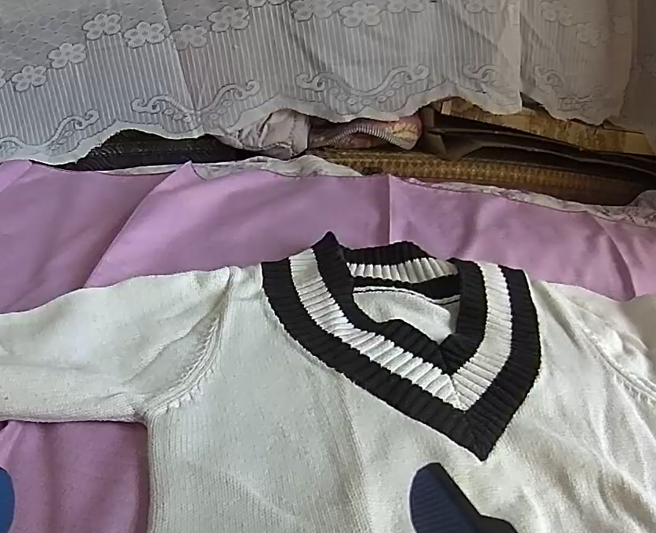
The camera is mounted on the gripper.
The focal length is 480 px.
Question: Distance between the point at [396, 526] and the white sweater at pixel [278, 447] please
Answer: Straight line: 7.4 centimetres.

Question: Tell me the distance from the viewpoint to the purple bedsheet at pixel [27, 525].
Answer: 16.7 centimetres.

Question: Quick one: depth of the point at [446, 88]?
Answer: Its depth is about 60.5 centimetres.

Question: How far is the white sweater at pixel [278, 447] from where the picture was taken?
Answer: 23.2 centimetres from the camera.

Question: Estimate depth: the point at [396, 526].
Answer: I'd say 19.3 centimetres.

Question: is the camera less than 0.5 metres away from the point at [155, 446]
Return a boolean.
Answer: True

